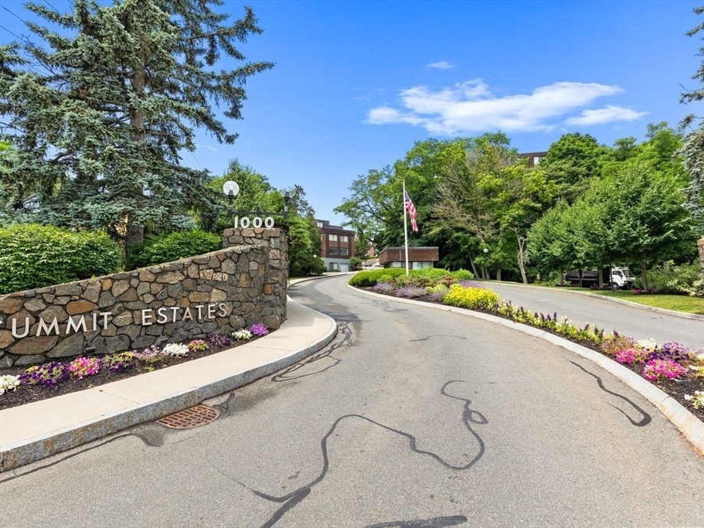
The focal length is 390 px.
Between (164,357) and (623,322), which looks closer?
(164,357)

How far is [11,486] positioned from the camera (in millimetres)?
2980

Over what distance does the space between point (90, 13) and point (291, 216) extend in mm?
22143

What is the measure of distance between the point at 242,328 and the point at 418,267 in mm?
31395

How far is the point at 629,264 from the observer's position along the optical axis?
2230cm

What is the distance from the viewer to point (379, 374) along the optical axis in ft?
19.5

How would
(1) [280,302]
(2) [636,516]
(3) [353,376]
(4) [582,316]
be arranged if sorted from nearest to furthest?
(2) [636,516]
(3) [353,376]
(1) [280,302]
(4) [582,316]

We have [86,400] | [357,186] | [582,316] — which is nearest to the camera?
[86,400]

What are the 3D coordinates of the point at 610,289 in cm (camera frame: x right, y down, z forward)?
(1519, 151, 2332)

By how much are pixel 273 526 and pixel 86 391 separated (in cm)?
362

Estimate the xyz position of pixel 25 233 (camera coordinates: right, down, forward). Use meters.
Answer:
(-5.15, -0.48, 5.86)

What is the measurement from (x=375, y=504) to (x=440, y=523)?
464 mm

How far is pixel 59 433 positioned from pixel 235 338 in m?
4.21

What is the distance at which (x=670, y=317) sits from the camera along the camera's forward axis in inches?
491

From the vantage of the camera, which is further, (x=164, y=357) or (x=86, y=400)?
(x=164, y=357)

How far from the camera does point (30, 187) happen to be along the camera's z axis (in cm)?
935

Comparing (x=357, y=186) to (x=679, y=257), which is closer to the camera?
(x=679, y=257)

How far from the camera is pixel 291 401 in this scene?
15.8 ft

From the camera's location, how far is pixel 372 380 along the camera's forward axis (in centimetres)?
564

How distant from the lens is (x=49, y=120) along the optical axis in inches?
358

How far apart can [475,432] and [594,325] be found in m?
8.66

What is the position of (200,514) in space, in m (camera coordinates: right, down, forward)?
(-1.05, 1.73, 2.62)

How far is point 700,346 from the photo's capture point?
25.9ft
